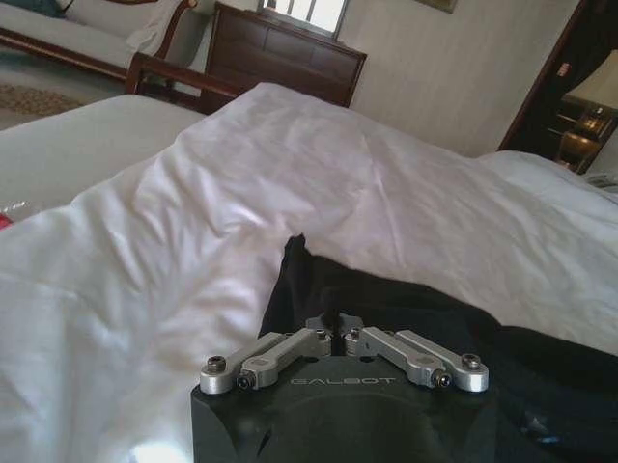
Seen from the camera, point (x=360, y=239) lies at a depth of 54cm.
Seen from the camera, point (x=560, y=274) lies at a depth of 70cm.
Seen from the camera, point (x=571, y=17) lies at a depth of 309cm.
Seen from the camera, point (x=542, y=74) lies at a depth of 325cm.
Seen from the camera, point (x=583, y=41) lies at a depth of 308cm.
Seen from the camera, point (x=124, y=207) lies at a depth of 39cm.
Point (x=247, y=17) appears at a camera distance of 274cm.
Straight-line distance, point (x=124, y=207) to point (x=571, y=17): 396cm.
